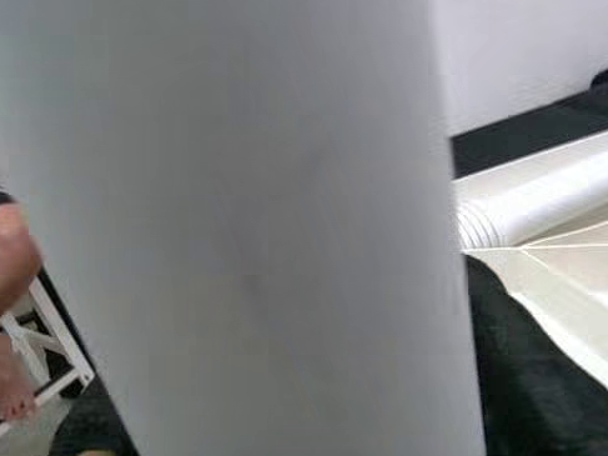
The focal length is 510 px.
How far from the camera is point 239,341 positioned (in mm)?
53

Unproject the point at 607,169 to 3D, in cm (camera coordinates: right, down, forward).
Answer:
(22.3, -4.3, 38.7)

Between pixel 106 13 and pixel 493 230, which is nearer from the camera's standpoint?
pixel 106 13

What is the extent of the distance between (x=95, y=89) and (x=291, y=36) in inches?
0.71

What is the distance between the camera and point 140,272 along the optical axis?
2.02 inches

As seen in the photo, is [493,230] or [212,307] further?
[493,230]

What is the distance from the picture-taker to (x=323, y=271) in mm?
52

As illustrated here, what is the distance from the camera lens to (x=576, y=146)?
0.43 m

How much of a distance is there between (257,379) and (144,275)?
1.7 cm

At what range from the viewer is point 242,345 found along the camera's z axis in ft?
0.17

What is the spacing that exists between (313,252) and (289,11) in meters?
0.02

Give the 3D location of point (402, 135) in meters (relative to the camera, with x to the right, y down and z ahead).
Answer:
(0.010, -0.009, 0.052)

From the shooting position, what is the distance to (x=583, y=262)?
0.31m

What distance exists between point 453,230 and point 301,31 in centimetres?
3.0

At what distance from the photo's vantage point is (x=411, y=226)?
0.180ft

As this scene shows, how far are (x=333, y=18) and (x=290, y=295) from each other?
1.05 inches

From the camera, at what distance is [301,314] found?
5.3 cm

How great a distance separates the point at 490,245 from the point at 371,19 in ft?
1.07

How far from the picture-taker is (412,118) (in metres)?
0.05

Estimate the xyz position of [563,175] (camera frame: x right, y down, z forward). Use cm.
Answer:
(19.4, -3.9, 39.2)

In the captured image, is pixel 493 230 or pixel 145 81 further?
pixel 493 230
